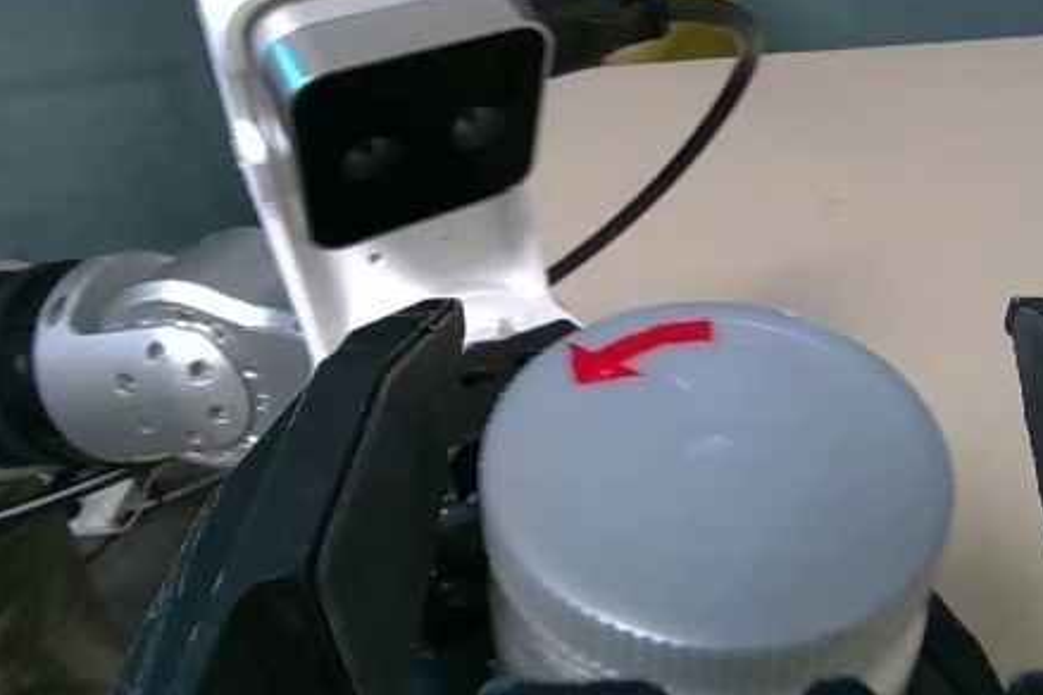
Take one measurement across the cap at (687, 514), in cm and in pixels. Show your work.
Real size ≈ 4.8 cm
Edges: (484, 514), (951, 514)
Size in the image = 951 − 484 = 467 px
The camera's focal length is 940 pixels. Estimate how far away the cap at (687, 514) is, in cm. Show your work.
Depth = focal length × real size / size in the image = 940 × 4.8 / 467 = 9.7 cm
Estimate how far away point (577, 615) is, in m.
0.087
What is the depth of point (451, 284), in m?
0.192
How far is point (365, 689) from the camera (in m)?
0.082
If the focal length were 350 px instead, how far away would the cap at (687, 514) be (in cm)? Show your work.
Depth = focal length × real size / size in the image = 350 × 4.8 / 467 = 3.6 cm
